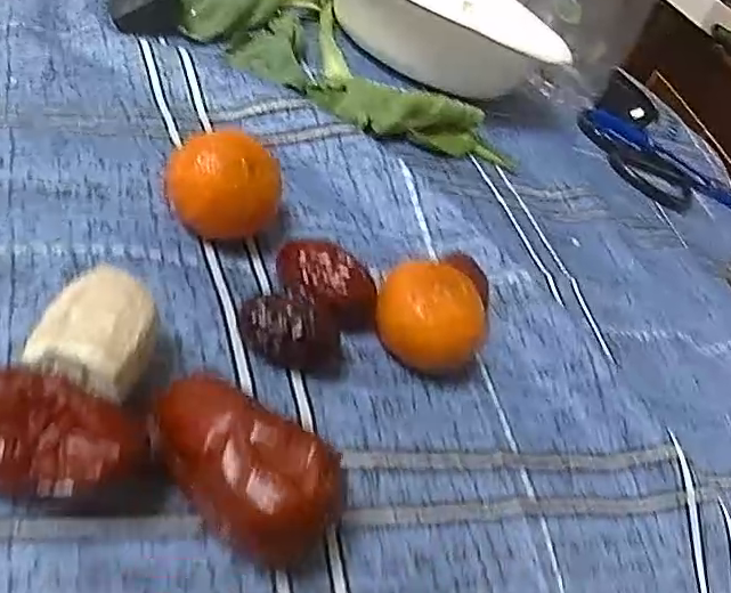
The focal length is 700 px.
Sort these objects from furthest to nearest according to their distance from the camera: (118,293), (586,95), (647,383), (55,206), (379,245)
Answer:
(586,95), (647,383), (379,245), (55,206), (118,293)

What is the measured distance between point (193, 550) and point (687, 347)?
0.818ft

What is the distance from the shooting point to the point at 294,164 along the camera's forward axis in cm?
25.8

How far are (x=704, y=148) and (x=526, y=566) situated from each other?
1.637 ft

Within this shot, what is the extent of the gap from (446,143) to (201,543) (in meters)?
0.234

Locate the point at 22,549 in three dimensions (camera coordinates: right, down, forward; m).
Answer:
(-0.068, 0.049, 0.120)

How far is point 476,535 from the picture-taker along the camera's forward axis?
175 mm

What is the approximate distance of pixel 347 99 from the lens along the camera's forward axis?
0.956 ft

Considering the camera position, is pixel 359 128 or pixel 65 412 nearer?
pixel 65 412

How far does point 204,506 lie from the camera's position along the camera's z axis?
134 mm

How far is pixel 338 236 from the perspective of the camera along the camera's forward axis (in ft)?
0.767

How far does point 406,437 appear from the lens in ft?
0.613

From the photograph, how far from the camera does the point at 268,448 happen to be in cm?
13.6

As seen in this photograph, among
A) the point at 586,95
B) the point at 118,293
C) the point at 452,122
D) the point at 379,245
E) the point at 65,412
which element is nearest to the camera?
the point at 65,412

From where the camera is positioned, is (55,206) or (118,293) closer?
(118,293)

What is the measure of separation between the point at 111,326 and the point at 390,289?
0.272ft

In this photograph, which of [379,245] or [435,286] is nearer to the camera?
[435,286]

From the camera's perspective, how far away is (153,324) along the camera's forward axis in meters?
0.151

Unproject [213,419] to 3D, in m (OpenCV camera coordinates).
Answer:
(-0.031, 0.025, 0.139)

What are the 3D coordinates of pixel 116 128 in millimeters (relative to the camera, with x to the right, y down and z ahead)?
(-83, -63, 235)

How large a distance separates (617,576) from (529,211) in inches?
6.81

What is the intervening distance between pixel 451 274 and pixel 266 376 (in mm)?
63

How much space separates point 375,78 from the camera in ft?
1.160
